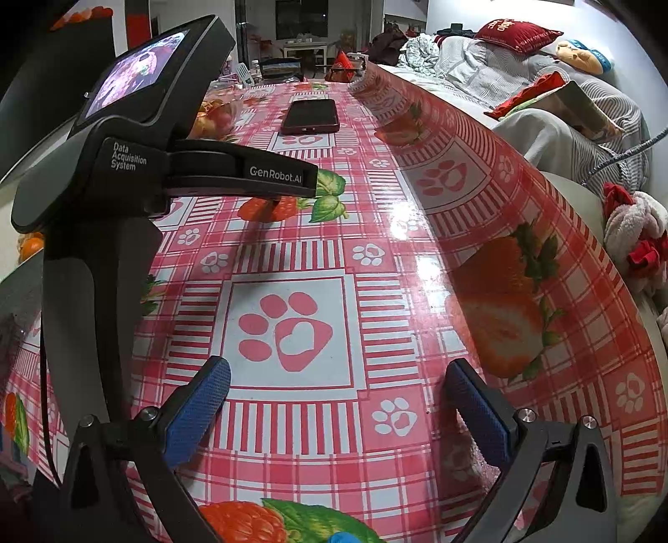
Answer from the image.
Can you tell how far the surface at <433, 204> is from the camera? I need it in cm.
17.9 centimetres.

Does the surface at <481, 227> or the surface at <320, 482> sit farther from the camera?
The surface at <481, 227>.

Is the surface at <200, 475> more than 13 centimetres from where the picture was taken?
No.

